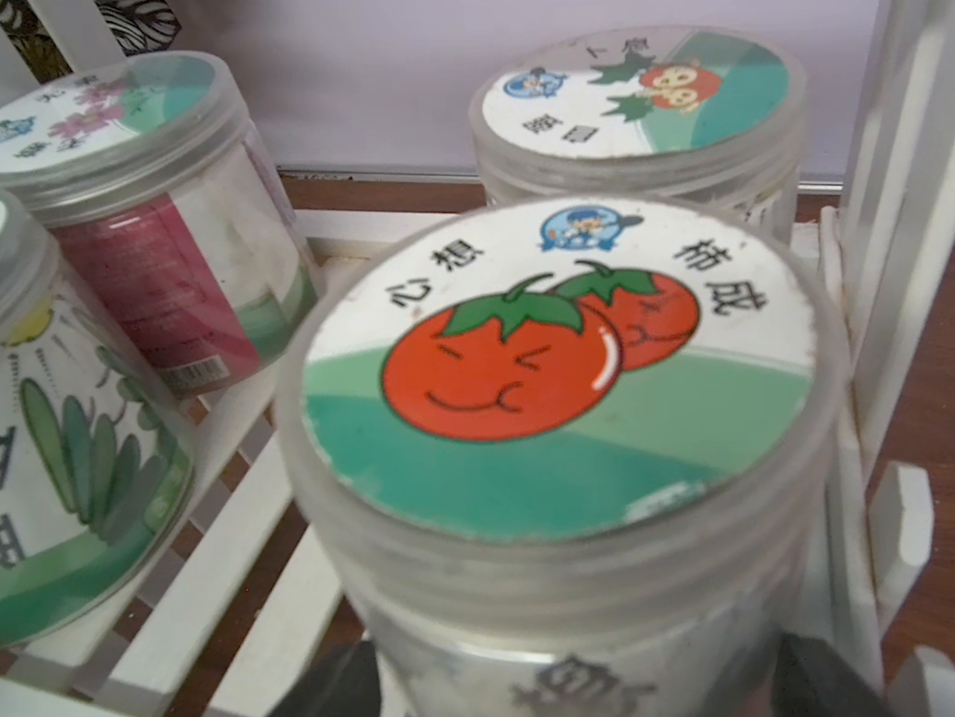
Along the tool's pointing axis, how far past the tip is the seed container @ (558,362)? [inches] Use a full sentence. Only counting the approach direction, the seed container @ (558,362) is forward of the fingertip plane by 0.7 inches.
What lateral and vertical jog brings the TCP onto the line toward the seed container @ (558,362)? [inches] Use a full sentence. Aiming the tool tip at the seed container @ (558,362) without moving forward requires 0.2 inches to the left and 1.7 inches up.
